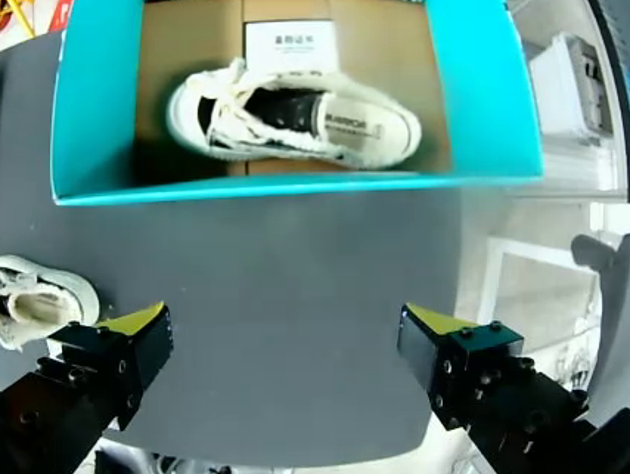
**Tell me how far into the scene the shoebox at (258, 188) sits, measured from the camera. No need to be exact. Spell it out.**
Nineteen centimetres.

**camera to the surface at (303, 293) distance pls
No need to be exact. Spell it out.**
Thirty-six centimetres.

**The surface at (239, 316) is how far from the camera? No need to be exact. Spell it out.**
Thirty-six centimetres.

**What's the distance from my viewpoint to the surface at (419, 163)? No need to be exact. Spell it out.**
Thirty-five centimetres.

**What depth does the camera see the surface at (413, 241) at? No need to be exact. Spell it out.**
Thirty-seven centimetres.

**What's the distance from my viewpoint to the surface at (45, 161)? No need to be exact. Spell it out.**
Thirty centimetres.

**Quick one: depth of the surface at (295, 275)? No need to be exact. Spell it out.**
Thirty-six centimetres.

